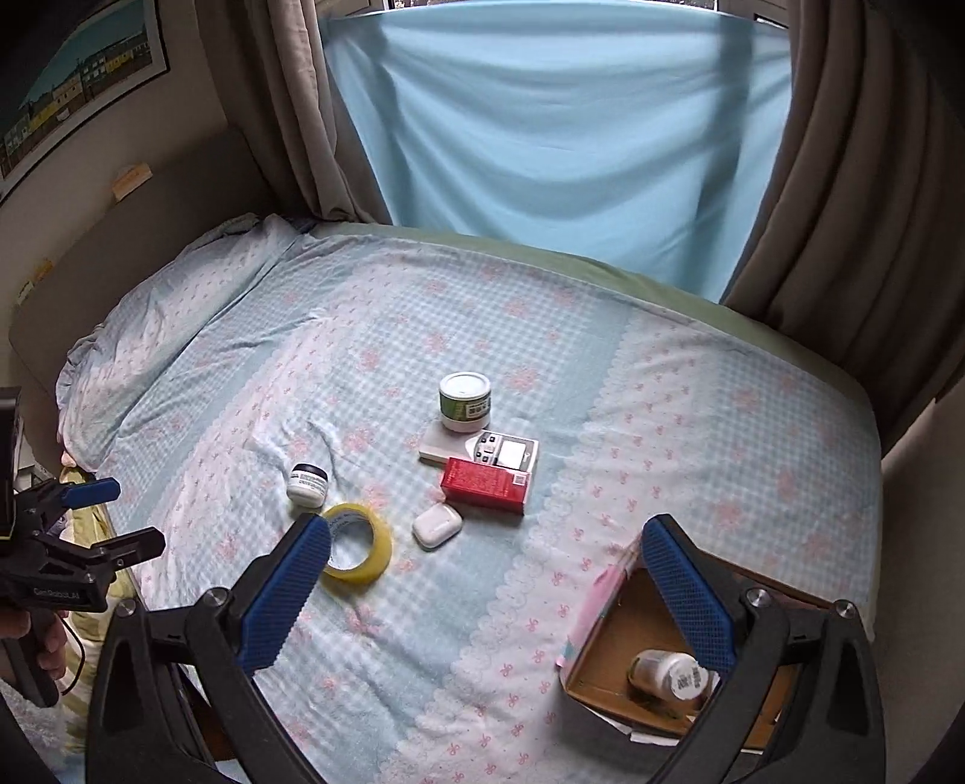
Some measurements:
Would you mind estimating how wide the red box seen at (470, 483) is? Roughly is fine.
=> 49 millimeters
Compute the depth of the red box seen at (470, 483) in camera coordinates. Roughly is fine.
=> 433 millimeters
The white-lidded green jar seen at (464, 393) less wide than 100 millimeters? (yes/no)
=> yes
What is the length of the red box seen at (470, 483) at its widest or tallest, whichever is longer? Roughly is fine.
=> 103 millimeters
What distance separates the white-lidded green jar seen at (464, 393) from the red box seen at (470, 483)? Roughly is fine.
=> 116 millimeters
